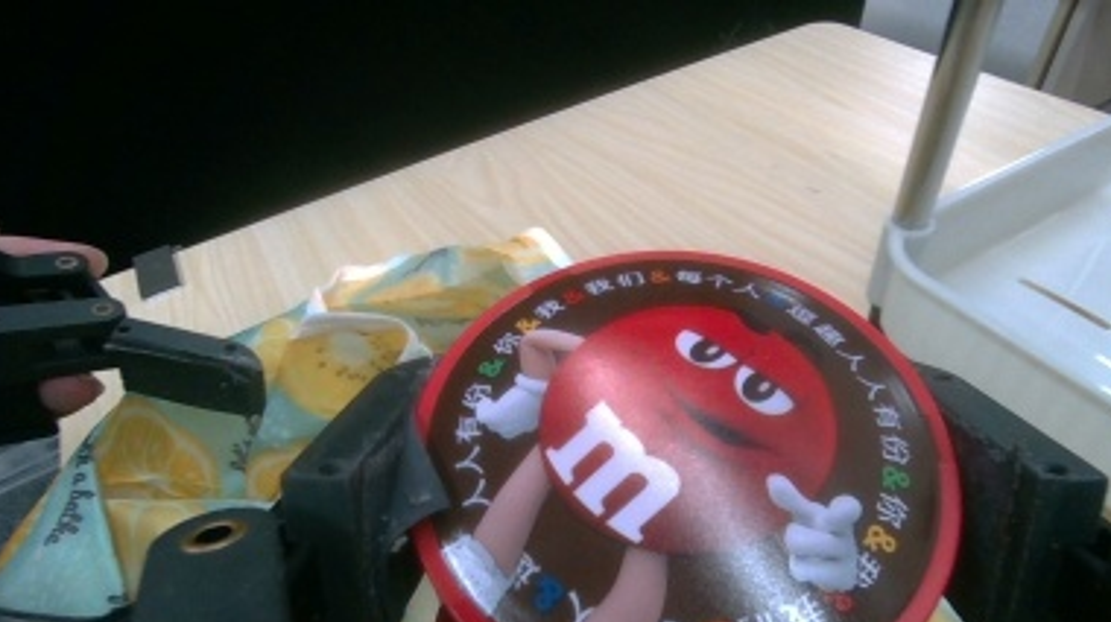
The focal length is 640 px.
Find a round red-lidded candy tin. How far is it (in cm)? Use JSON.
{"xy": [691, 541], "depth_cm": 7.0}
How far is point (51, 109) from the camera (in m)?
0.46
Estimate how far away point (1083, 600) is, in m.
0.07
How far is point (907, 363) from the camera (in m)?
0.09
